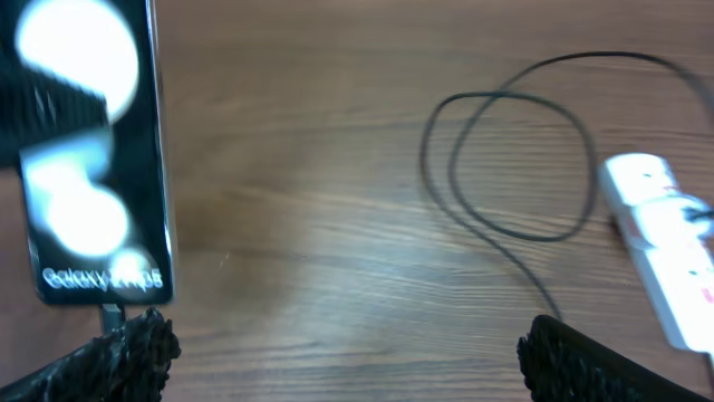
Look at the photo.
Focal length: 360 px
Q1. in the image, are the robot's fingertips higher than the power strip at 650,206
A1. No.

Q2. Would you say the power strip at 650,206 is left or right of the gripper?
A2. Should be right.

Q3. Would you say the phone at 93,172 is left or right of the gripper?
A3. Should be left.

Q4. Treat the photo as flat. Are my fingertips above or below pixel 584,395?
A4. The fingertips appear above pixel 584,395 in the photo.

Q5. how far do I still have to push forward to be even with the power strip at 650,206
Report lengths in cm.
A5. About 25.5 cm.

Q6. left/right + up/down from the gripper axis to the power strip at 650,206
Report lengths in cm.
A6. You'd move 29.6 cm right and 8.4 cm down.

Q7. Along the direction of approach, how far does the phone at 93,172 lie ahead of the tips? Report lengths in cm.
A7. Estimated 8.5 cm.

